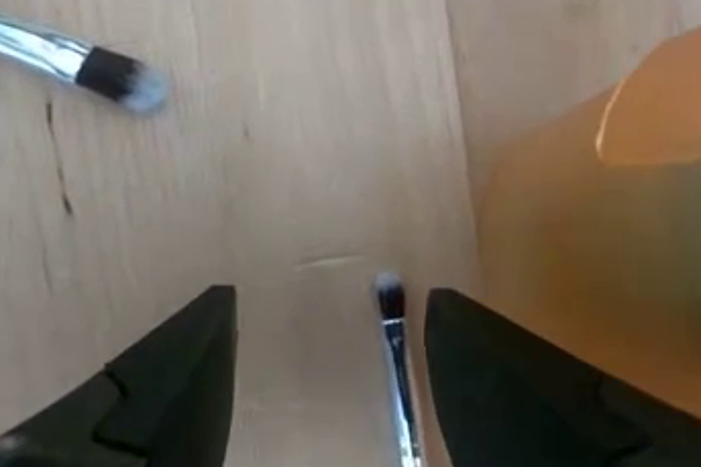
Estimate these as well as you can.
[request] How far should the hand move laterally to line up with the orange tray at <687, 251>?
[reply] 3.3 cm right
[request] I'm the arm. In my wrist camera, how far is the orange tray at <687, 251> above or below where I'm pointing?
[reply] 2.6 cm up
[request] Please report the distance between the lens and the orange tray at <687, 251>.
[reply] 6.9 cm
